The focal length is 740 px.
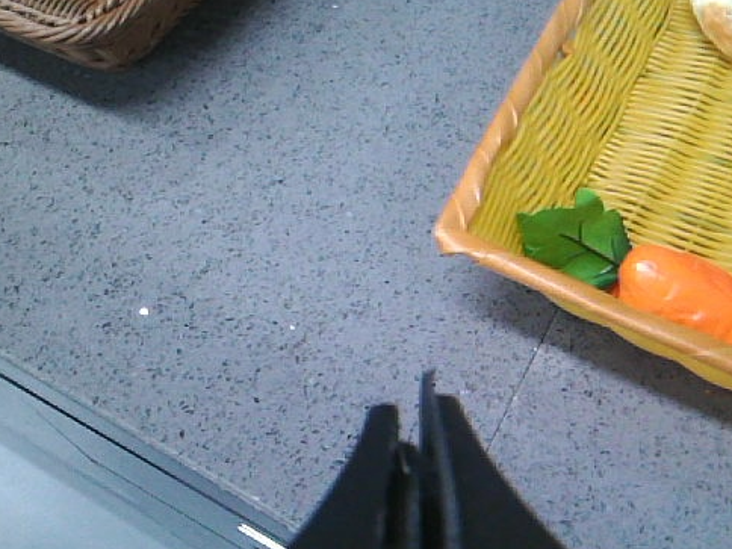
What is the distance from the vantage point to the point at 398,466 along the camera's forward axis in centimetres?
9.2

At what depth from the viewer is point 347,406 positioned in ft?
1.12

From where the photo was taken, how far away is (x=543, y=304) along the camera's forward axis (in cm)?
36.1

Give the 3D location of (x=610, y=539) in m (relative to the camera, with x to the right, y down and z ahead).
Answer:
(0.100, 0.108, 0.304)

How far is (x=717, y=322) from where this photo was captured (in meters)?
0.31

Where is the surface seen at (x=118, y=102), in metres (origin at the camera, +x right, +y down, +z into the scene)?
(-0.146, -0.102, 0.448)

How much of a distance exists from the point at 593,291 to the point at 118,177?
0.27 meters

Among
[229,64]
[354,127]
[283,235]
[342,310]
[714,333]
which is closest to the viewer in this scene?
[714,333]

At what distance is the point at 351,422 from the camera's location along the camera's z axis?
0.34m

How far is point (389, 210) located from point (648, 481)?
7.16 inches

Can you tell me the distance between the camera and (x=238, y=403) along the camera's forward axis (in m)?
0.34

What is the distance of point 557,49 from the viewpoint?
14.75 inches

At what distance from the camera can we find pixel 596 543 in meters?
0.30

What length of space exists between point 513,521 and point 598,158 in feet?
1.14

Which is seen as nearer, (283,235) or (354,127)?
(283,235)

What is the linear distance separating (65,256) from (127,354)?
70mm

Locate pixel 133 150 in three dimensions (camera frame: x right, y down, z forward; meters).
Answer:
(-0.131, -0.070, 0.428)

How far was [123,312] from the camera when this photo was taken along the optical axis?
0.37 meters

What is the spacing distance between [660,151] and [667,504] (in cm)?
18.9

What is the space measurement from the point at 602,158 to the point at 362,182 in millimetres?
131

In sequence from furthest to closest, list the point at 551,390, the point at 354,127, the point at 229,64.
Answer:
the point at 229,64 > the point at 354,127 > the point at 551,390

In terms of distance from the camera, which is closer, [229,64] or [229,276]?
[229,276]
